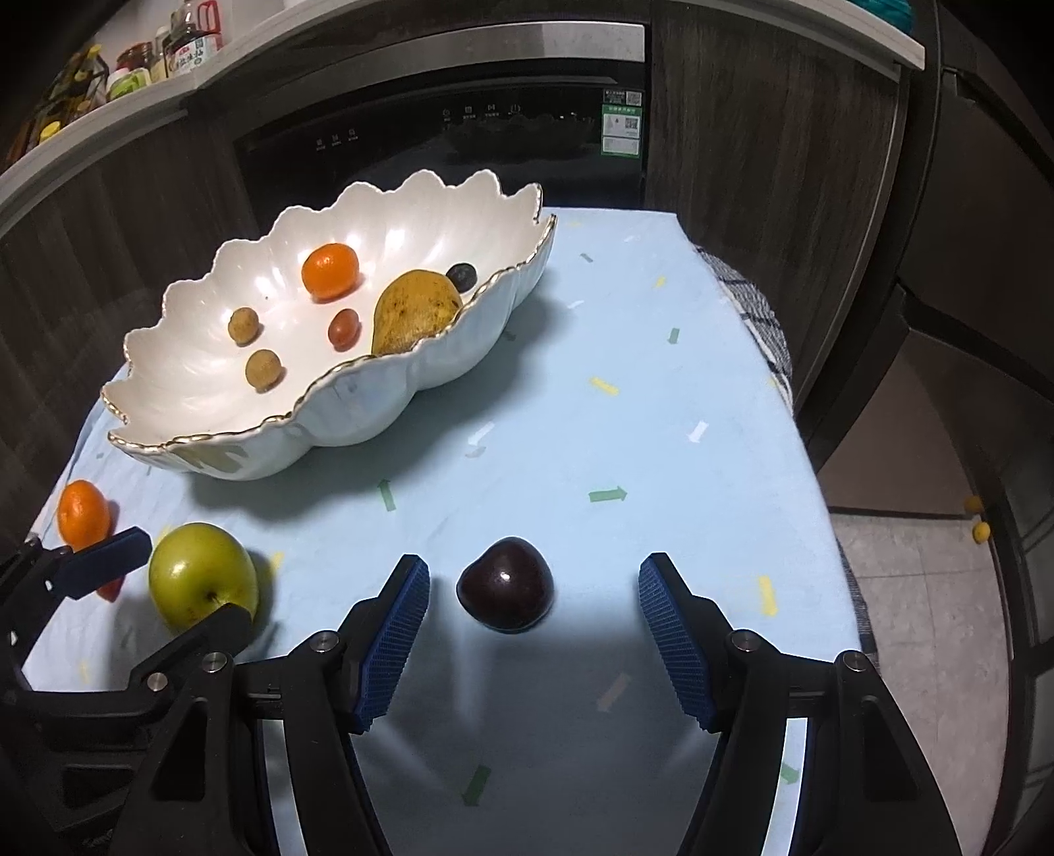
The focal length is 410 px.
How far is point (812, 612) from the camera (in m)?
0.111
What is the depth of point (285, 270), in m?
0.262
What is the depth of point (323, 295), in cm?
24.5
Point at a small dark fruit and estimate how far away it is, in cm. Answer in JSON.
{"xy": [506, 590], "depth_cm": 11.2}
